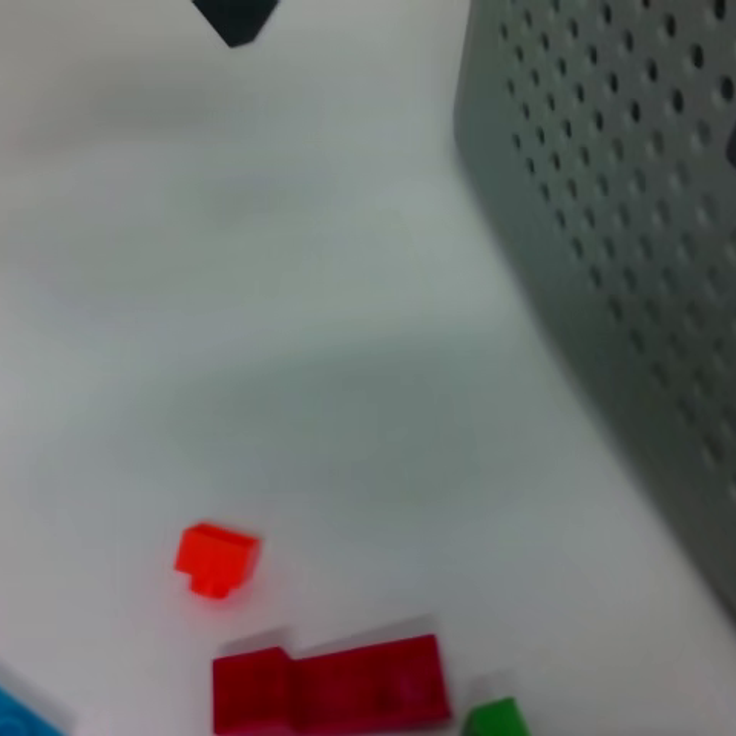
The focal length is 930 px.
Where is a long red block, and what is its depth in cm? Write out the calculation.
Location: (382, 686)
Edge pixels: (215, 699), (443, 680)
Size in pixels = √((443 − 215)² + (699 − 680)²) = 229 px
Actual size ≈ 4.7 cm
Distance from the camera = focal length × actual size / size in pixels = 930 × 4.7 / 229 = 19.1 cm
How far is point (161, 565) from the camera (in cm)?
21.9
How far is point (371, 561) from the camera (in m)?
0.222
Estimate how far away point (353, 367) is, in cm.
25.5
